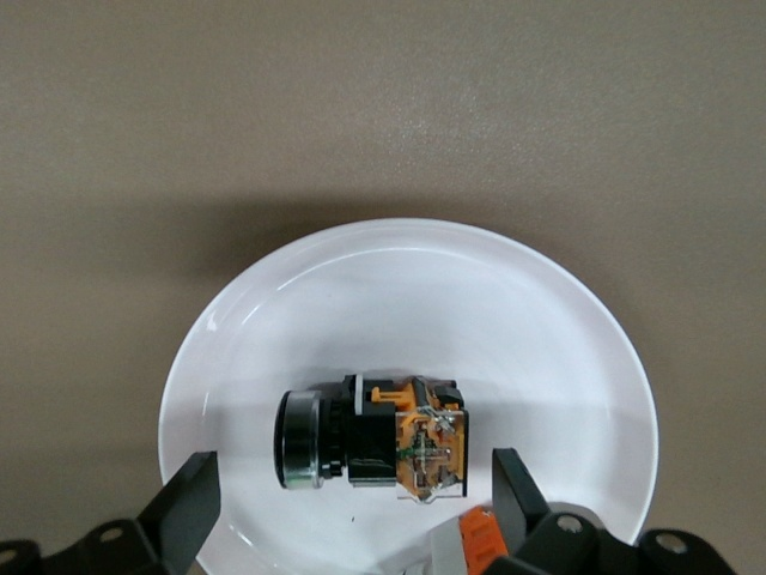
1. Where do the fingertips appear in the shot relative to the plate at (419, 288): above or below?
below
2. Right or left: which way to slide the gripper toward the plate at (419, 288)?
right
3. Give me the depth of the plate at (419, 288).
approximately 171mm
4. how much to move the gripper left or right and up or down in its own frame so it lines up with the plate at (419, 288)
right 23mm and up 59mm
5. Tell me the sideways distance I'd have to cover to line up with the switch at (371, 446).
right 6mm
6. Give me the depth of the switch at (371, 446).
approximately 158mm
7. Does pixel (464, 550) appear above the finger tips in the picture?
no
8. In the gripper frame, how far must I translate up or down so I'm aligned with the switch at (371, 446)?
up 7mm
